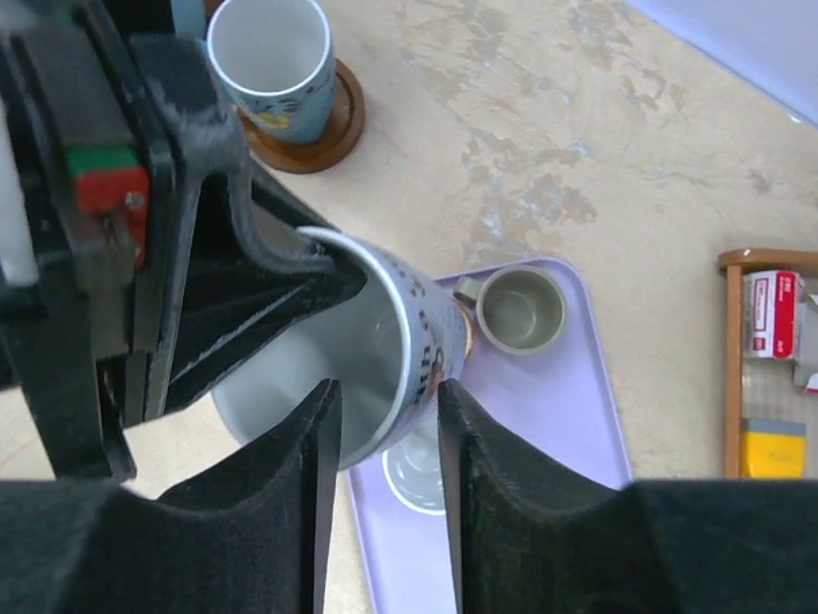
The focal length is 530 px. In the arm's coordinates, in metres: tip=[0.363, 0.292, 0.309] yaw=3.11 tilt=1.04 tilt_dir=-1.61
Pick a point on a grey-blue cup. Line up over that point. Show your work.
Grey-blue cup: at (268, 46)
Going straight down, the gripper lands at: (389, 388)
Gap right in the picture: about -0.093 m
Gap up in the picture: about 0.270 m
Picture right, in the arm's axes = (cos(yaw), sin(yaw)) = (cos(3.11), sin(3.11)) = (-1.000, 0.032)
Picture up, in the arm's axes = (-sin(yaw), cos(yaw)) = (-0.032, -1.000)
Move = gap right * picture right + gap up * picture up = -0.093 * (-1.000, 0.032) + 0.270 * (-0.032, -1.000) = (0.084, -0.273) m
New position = tip + move = (0.363, 0.292) + (0.084, -0.273) = (0.447, 0.019) m
Distance to move = sqrt(0.084^2 + (-0.273)^2) = 0.286 m
Lined up before the move (within 0.02 m)? 0.286 >= 0.02, so no
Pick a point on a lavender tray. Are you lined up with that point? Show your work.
Lavender tray: at (551, 396)
Going straight down, the gripper lands at: (389, 388)
Gap right in the picture: about 0.132 m
Gap up in the picture: about 0.006 m
Picture right, in the arm's axes = (cos(yaw), sin(yaw)) = (cos(3.11), sin(3.11)) = (-1.000, 0.032)
Picture up, in the arm's axes = (-sin(yaw), cos(yaw)) = (-0.032, -1.000)
Move = gap right * picture right + gap up * picture up = 0.132 * (-1.000, 0.032) + 0.006 * (-0.032, -1.000) = (-0.132, -0.002) m
New position = tip + move = (0.363, 0.292) + (-0.132, -0.002) = (0.231, 0.290) m
Distance to move = sqrt((-0.132)^2 + (-0.002)^2) = 0.132 m
Lined up (within 0.02 m)? 0.132 >= 0.02, so no
